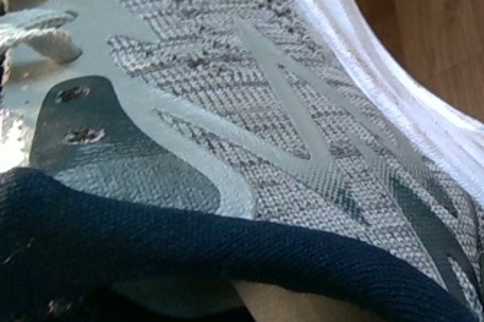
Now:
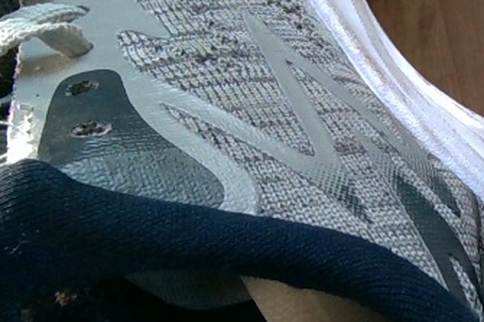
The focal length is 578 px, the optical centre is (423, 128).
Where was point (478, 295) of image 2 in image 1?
on the gripper
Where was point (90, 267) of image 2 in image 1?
on the gripper
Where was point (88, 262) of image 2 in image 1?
on the gripper
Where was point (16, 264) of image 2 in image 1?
on the gripper
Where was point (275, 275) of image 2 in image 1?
on the gripper
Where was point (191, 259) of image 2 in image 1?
on the gripper
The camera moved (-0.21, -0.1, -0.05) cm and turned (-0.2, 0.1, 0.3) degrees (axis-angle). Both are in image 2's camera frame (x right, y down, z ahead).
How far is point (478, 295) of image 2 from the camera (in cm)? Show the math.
Same point in image 1: it moves with the camera, so can't triangulate
Depth by eye ≈ 8.2 cm
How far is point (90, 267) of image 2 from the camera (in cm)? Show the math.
Same point in image 1: it moves with the camera, so can't triangulate
Depth by eye ≈ 7.0 cm
